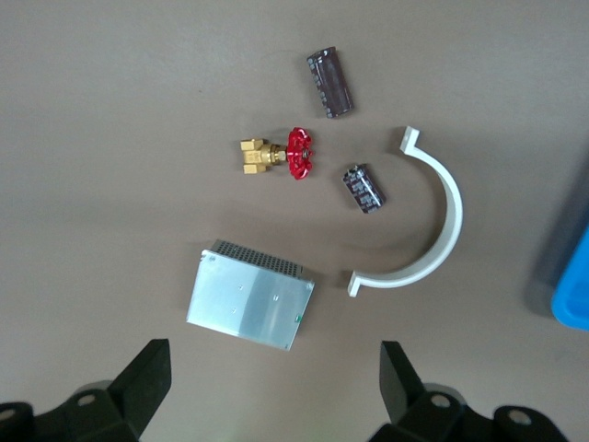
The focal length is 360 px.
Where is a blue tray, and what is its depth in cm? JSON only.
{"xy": [571, 295], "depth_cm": 42.9}
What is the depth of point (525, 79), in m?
0.36
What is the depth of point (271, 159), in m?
0.37
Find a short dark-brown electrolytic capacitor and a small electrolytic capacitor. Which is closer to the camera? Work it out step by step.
Short dark-brown electrolytic capacitor: pixel (324, 62), depth ≈ 33.7 cm
Small electrolytic capacitor: pixel (359, 181), depth ≈ 37.5 cm
Depths: 33.7 < 37.5
Closer to the camera: short dark-brown electrolytic capacitor
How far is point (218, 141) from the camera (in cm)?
38.9
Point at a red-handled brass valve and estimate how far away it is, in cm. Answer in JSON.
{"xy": [260, 154], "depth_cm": 36.9}
